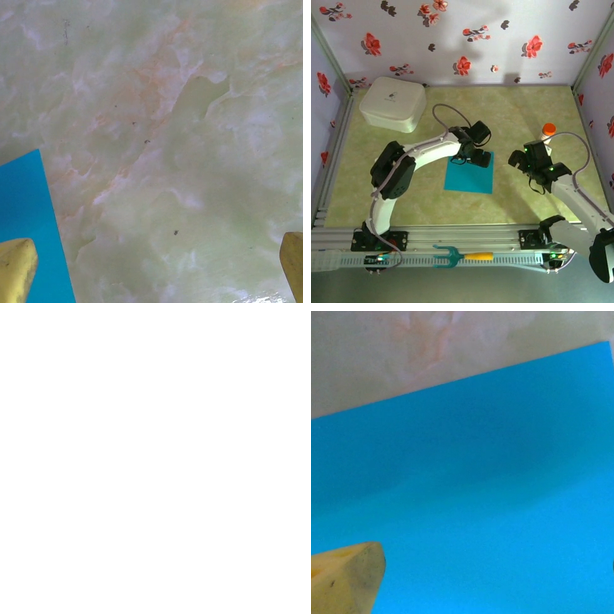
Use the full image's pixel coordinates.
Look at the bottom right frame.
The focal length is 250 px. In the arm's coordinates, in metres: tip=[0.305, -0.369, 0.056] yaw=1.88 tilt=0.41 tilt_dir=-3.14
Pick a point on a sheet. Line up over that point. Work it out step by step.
Sheet: at (483, 488)
Going straight down, the gripper lands at: (489, 508)
Gap right in the image ≈ -0.004 m
Gap up in the image ≈ 0.011 m
Image right, in the arm's axes = (cos(yaw), sin(yaw)) = (cos(1.88), sin(1.88)) = (-0.304, 0.953)
Image up, in the arm's axes = (-sin(yaw), cos(yaw)) = (-0.953, -0.304)
Move = gap right × image right + gap up × image up = -0.004 × (-0.304, 0.953) + 0.011 × (-0.953, -0.304) = (-0.009, -0.007) m
New position = tip + move = (0.305, -0.369) + (-0.009, -0.007) = (0.296, -0.376) m
Distance to move = √((-0.009)² + (-0.007)²) = 0.011 m
Lined up before moving (within 0.02 m)? 0.011 < 0.02, so yes
